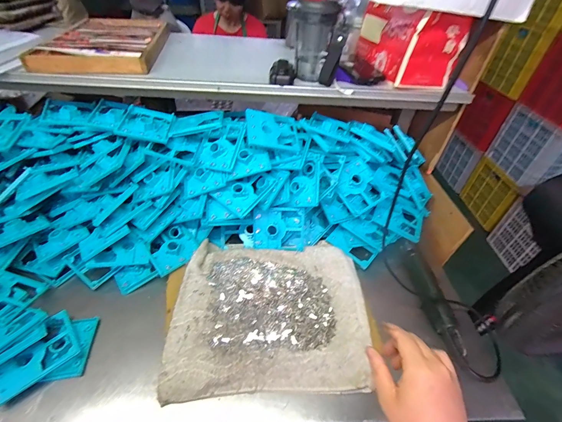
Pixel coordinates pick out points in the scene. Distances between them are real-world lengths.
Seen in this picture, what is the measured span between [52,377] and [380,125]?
0.909 metres

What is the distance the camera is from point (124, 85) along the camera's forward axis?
1.812 ft

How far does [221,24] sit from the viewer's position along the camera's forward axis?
1.452 metres

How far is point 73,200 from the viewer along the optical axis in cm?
62.8

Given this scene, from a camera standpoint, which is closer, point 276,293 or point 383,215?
point 276,293

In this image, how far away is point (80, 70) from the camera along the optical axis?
0.581 metres

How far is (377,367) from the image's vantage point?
0.319m

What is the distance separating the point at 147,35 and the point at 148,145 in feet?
1.106

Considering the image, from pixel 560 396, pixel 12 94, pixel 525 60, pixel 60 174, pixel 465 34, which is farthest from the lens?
pixel 525 60

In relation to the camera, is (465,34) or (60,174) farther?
(60,174)

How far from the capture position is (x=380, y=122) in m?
0.822

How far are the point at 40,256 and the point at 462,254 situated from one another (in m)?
2.184

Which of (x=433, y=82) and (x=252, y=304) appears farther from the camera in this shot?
(x=433, y=82)

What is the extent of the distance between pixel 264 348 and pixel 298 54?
0.575 metres

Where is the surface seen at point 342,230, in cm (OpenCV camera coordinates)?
(15.0, 4.8, 69.7)

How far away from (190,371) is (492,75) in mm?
2335

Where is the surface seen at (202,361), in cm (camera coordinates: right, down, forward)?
(-12.7, 24.5, 46.3)

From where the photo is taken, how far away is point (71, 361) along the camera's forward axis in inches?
18.20

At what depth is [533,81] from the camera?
1.535 meters

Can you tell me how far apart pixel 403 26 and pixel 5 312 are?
0.904 metres

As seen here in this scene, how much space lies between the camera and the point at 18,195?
0.603m

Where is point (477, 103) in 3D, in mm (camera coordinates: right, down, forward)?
(1312, -717, 1901)

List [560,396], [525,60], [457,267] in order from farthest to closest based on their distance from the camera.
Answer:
[457,267]
[525,60]
[560,396]
